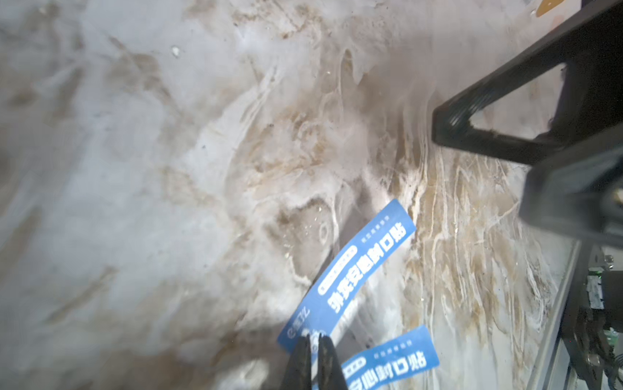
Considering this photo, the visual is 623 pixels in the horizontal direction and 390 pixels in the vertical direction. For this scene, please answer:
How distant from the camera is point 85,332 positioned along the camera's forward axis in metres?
0.066

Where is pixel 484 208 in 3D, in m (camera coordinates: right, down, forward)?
(0.145, 0.011, 0.201)

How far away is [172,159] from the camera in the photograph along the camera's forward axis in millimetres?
88

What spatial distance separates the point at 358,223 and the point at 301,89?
70mm

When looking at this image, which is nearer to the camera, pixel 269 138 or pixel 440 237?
pixel 269 138

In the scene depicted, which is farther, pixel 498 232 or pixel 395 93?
pixel 498 232

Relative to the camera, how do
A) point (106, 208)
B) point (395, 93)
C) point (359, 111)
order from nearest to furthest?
point (106, 208), point (359, 111), point (395, 93)

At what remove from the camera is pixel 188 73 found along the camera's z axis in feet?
0.324

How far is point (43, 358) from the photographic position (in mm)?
61

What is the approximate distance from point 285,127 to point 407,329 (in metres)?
0.116

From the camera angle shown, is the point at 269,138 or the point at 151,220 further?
the point at 269,138

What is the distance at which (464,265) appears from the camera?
167 millimetres

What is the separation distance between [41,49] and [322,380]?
0.124 meters

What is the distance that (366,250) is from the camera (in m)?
0.114

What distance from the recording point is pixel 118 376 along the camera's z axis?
0.067 metres

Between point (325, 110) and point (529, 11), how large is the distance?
0.591m

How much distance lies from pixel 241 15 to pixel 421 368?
0.550 ft

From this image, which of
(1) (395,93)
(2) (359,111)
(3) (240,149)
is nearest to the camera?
(3) (240,149)

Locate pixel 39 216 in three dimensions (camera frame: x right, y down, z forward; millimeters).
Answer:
(-74, 6, 68)

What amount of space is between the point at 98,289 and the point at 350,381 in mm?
94

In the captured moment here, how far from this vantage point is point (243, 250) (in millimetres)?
93

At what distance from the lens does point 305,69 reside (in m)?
0.131

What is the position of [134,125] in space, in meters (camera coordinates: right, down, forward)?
(-0.060, -0.021, 0.085)
